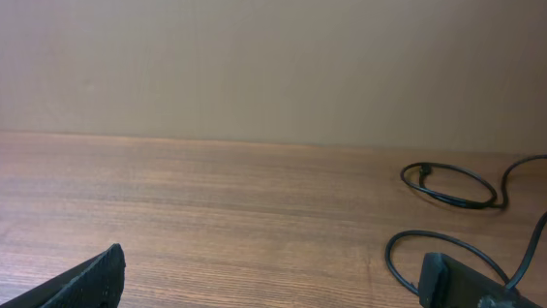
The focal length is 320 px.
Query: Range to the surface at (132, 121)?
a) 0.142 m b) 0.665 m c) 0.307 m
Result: b) 0.665 m
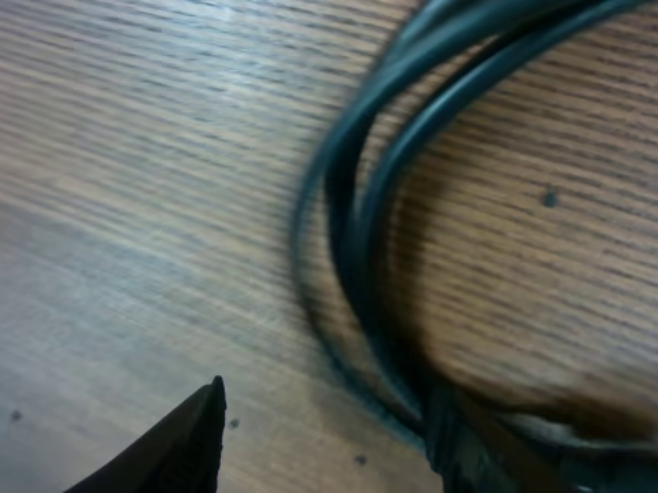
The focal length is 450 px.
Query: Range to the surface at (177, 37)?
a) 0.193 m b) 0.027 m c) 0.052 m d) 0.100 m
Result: d) 0.100 m
